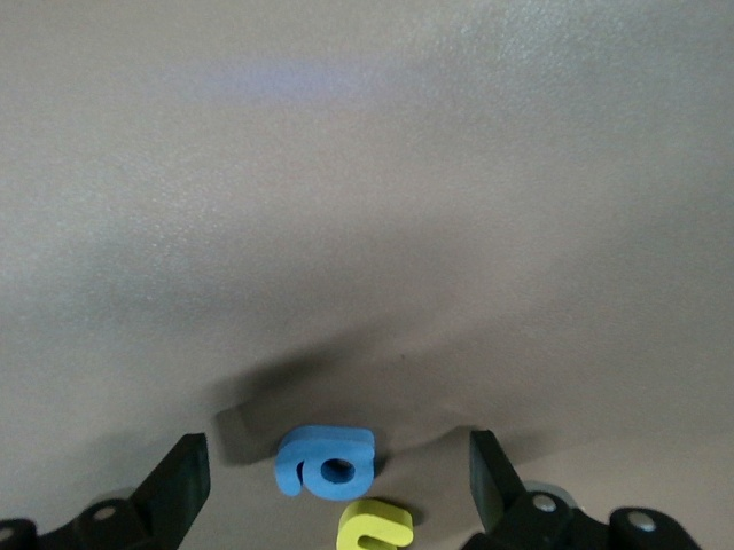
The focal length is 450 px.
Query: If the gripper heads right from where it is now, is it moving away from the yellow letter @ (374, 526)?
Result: No
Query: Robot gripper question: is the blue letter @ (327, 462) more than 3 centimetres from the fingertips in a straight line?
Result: No
